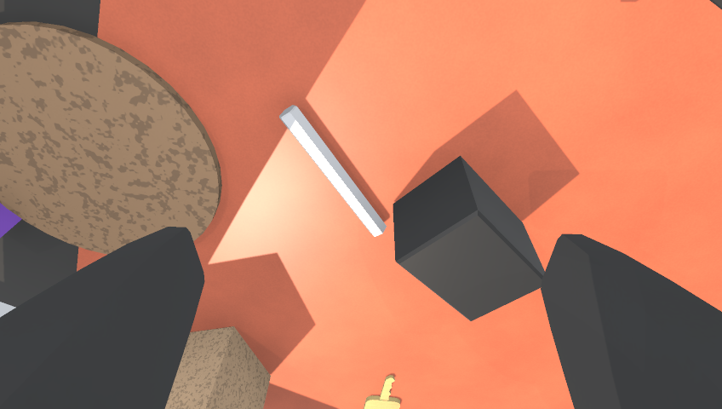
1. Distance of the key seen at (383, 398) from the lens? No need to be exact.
That's 0.26 m.
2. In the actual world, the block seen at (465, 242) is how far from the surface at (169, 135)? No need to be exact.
Best guess: 0.11 m.
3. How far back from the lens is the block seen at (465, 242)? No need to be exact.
It's about 0.13 m away.
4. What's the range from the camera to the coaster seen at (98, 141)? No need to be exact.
It's about 0.15 m away.
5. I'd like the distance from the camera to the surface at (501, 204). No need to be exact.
It's about 0.16 m away.
